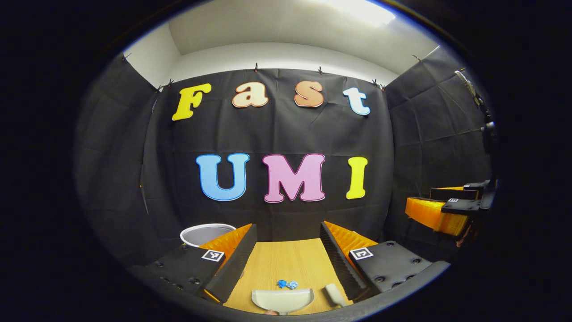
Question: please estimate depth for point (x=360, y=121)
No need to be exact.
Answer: 0.85 m

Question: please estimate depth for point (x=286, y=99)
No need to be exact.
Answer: 0.81 m

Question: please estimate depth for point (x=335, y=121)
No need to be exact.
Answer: 0.83 m

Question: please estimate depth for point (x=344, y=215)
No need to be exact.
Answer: 0.80 m

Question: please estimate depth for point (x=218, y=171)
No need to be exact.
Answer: 0.75 m

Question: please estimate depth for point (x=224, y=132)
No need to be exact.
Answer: 0.76 m

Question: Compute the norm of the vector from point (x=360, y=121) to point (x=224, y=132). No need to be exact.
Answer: 0.89 m

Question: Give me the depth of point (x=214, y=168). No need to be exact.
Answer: 0.73 m

